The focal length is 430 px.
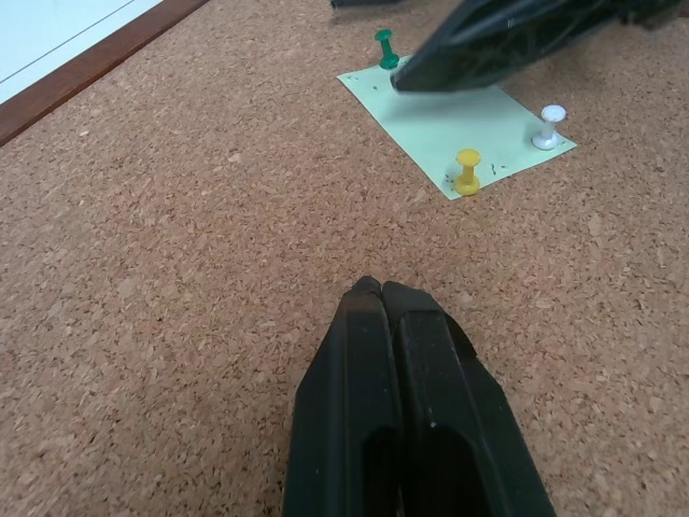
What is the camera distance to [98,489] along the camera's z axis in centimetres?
8.5

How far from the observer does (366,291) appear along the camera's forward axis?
9.6cm

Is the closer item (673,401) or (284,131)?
(673,401)

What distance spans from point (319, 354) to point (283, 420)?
0.024m

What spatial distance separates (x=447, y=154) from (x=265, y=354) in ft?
0.281

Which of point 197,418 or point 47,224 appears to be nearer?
point 197,418

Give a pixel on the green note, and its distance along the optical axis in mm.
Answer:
(459, 123), 146 mm

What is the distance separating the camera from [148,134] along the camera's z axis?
14.7 centimetres

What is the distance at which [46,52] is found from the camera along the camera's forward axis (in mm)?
204

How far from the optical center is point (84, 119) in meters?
0.154

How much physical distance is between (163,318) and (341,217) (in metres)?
0.055

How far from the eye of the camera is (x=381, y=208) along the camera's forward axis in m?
0.125

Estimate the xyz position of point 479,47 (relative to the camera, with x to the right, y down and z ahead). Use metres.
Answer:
(0.040, -0.063, 0.122)

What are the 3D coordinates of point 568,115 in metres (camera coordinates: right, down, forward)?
(0.080, -0.053, 0.148)

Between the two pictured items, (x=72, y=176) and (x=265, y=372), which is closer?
(x=265, y=372)

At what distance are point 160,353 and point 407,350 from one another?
0.064 metres

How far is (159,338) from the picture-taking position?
103 mm

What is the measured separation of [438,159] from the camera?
5.33 inches
